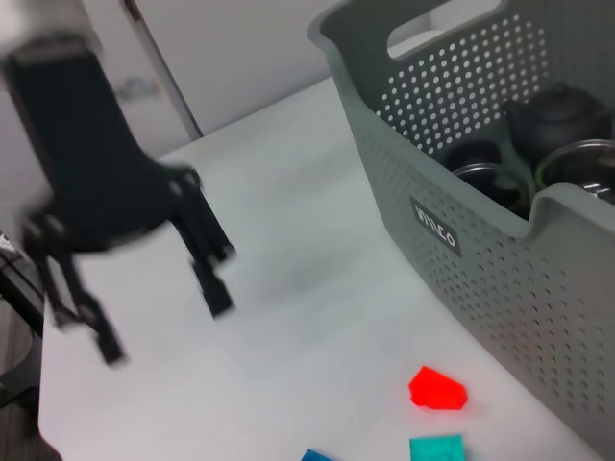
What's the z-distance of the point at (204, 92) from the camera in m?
about 0.789 m
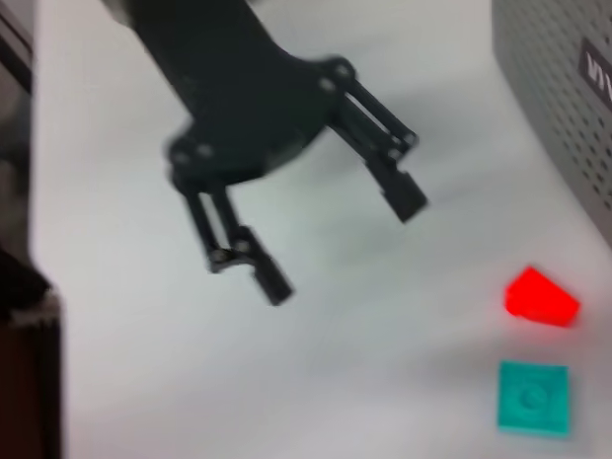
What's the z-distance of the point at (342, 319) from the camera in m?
about 0.330 m
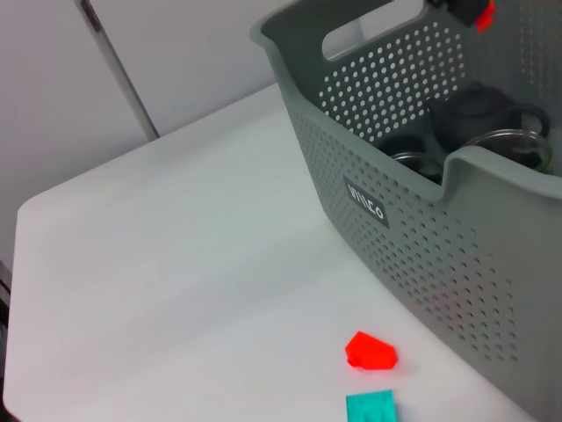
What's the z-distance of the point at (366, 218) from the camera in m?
about 0.382 m
